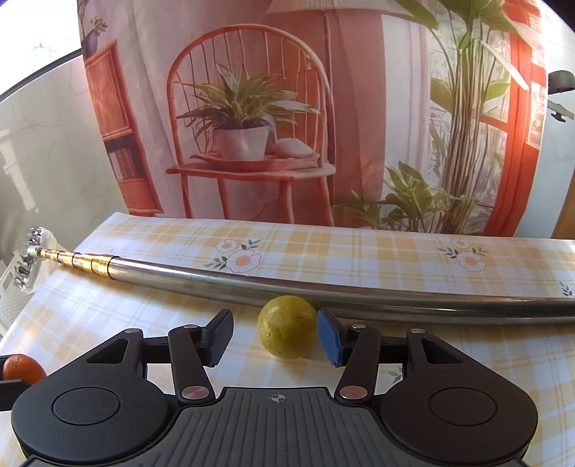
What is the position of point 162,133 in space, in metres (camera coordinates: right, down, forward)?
(-0.310, -0.322, 0.638)

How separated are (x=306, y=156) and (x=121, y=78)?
22.43 inches

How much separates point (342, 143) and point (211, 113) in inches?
12.30

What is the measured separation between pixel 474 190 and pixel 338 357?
586mm

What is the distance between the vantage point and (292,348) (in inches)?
7.18

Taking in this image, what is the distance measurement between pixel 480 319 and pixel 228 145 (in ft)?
2.017

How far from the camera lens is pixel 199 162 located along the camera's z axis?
26.50 inches

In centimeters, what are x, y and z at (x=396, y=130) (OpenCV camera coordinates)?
(24.8, -24.9, 47.4)

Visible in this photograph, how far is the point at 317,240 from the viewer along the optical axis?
0.321m

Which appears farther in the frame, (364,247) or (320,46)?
(320,46)

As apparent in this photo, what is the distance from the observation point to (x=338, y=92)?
0.464 m

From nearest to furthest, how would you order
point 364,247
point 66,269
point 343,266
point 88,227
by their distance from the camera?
point 343,266 → point 364,247 → point 66,269 → point 88,227

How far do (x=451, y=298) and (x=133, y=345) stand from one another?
0.726 feet

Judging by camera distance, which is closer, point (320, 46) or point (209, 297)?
point (209, 297)

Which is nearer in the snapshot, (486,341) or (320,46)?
(486,341)

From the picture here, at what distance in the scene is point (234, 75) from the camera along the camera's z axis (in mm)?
493

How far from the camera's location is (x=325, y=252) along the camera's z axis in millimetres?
300

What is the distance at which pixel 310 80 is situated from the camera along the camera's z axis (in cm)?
46.2

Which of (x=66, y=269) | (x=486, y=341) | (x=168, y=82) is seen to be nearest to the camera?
(x=486, y=341)

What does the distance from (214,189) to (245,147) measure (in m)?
0.166

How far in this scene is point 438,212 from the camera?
1.751ft

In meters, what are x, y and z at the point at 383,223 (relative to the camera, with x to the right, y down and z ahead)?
(0.263, -0.069, 0.622)

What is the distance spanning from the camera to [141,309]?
10.00 inches
